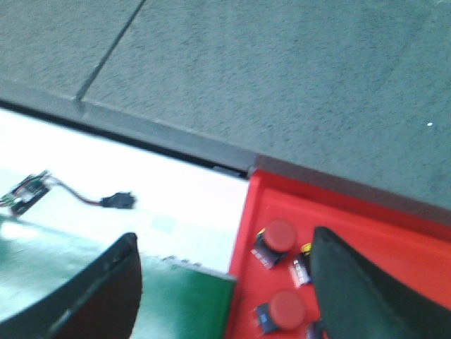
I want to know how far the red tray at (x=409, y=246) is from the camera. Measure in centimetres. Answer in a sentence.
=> The red tray at (x=409, y=246) appears at a camera distance of 48.1 centimetres.
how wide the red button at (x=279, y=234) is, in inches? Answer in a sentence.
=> The physical width of the red button at (x=279, y=234) comes out to 1.4 inches.
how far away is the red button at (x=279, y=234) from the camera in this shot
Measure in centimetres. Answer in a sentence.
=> Relative to the camera, the red button at (x=279, y=234) sits at a depth of 38.5 centimetres.
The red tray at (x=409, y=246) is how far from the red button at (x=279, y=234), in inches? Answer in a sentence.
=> The red button at (x=279, y=234) and the red tray at (x=409, y=246) sit about 8.6 inches from each other.
